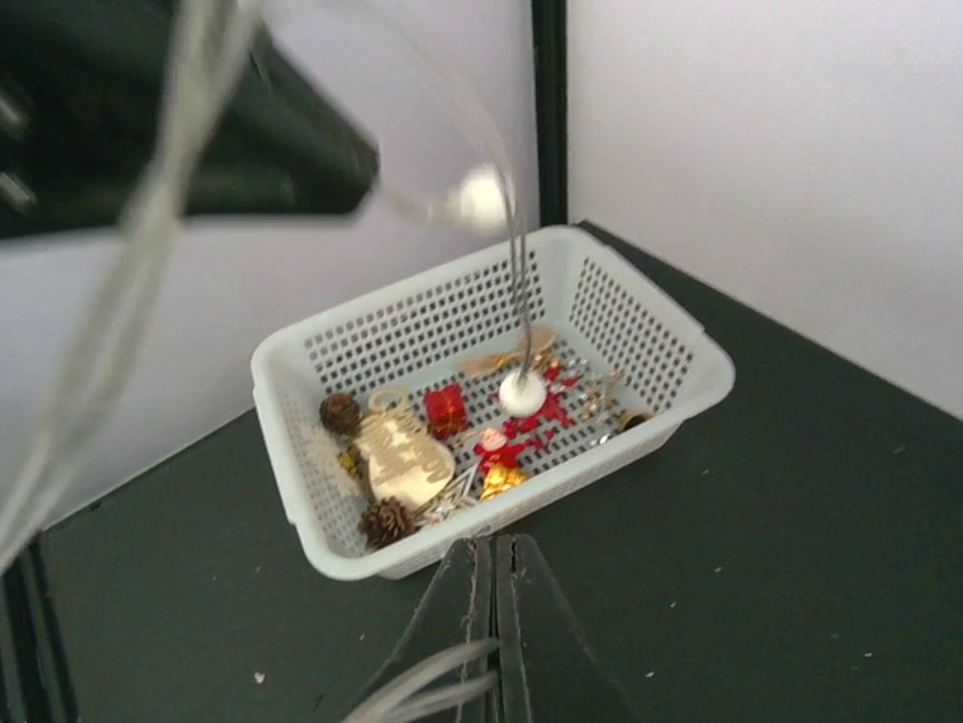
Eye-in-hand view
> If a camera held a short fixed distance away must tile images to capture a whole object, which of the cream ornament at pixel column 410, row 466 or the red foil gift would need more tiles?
The cream ornament
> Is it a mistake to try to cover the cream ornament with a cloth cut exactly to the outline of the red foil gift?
Yes
